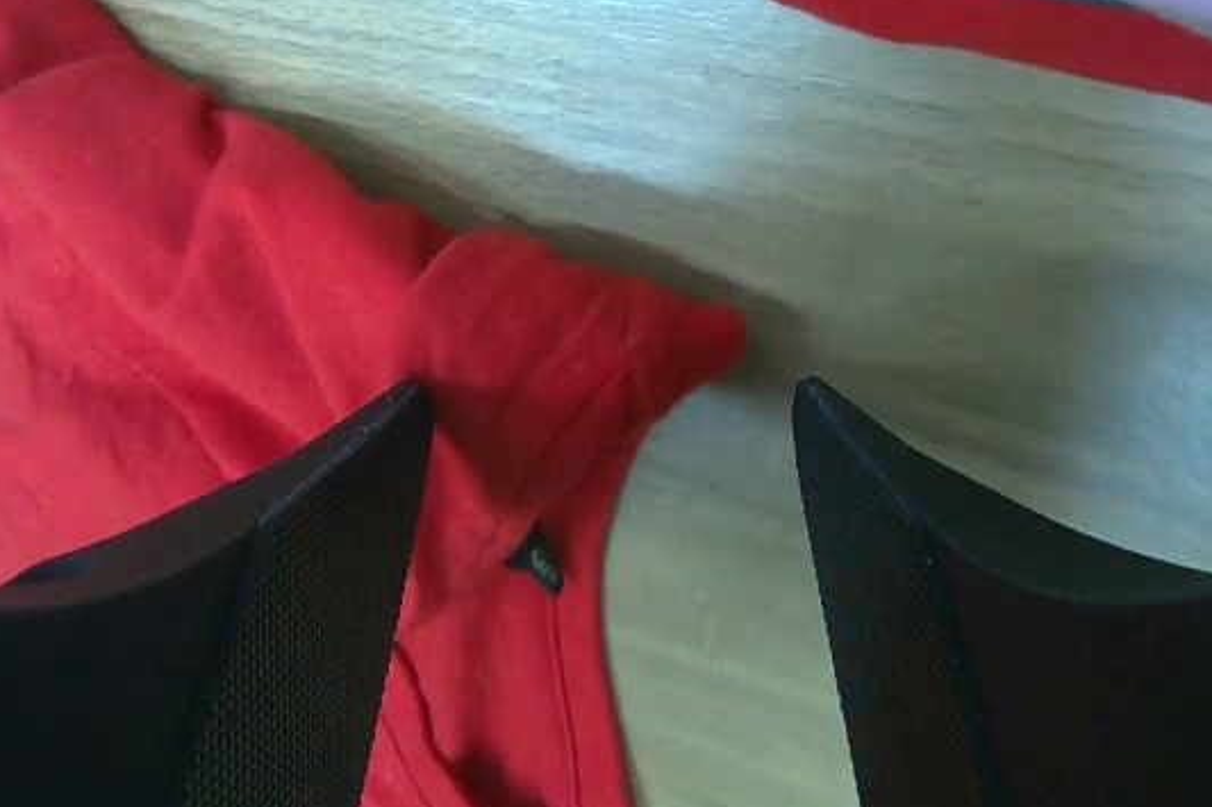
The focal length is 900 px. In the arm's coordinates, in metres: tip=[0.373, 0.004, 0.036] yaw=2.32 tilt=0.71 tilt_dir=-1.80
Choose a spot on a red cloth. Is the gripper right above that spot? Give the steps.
Red cloth: at (153, 294)
Going straight down, the gripper lands at: (611, 396)
Gap right in the picture ≈ -0.108 m
Gap up in the picture ≈ 0.006 m
Picture right, in the arm's axes = (cos(yaw), sin(yaw)) = (cos(2.32), sin(2.32)) = (-0.681, 0.732)
Picture up, in the arm's axes = (-sin(yaw), cos(yaw)) = (-0.732, -0.681)
Move = gap right × picture right + gap up × picture up = -0.108 × (-0.681, 0.732) + 0.006 × (-0.732, -0.681) = (0.069, -0.083) m
New position = tip + move = (0.373, 0.004) + (0.069, -0.083) = (0.442, -0.079) m
Length of the move = √(0.069² + (-0.083)²) = 0.108 m
Lined up (within 0.02 m)? 0.108 ≥ 0.02, so no
